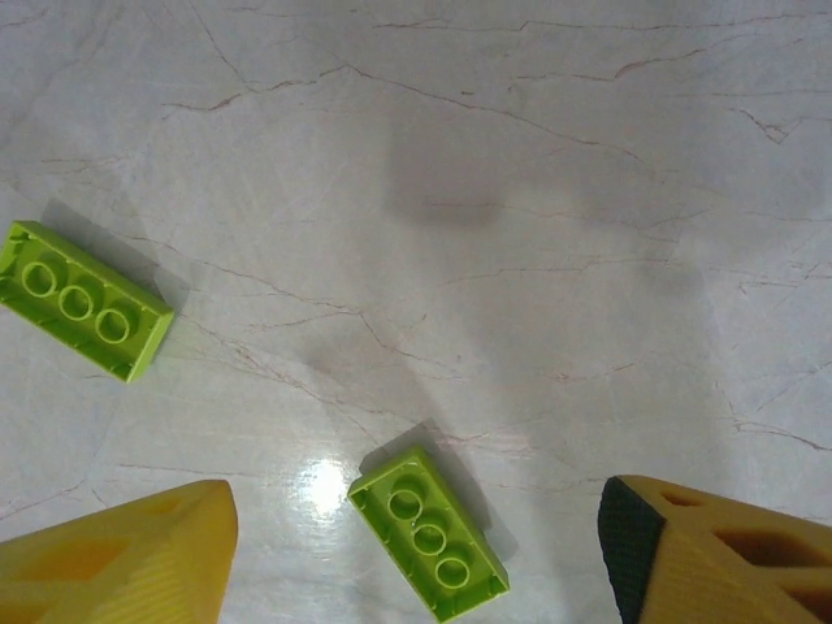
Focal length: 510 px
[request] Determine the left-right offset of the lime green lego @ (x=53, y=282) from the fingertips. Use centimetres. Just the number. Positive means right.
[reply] -13.3
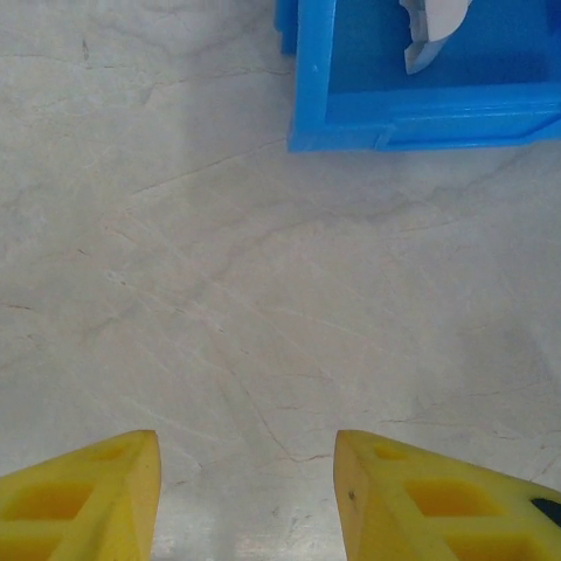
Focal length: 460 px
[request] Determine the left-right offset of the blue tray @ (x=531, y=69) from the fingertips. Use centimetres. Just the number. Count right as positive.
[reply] 14.8
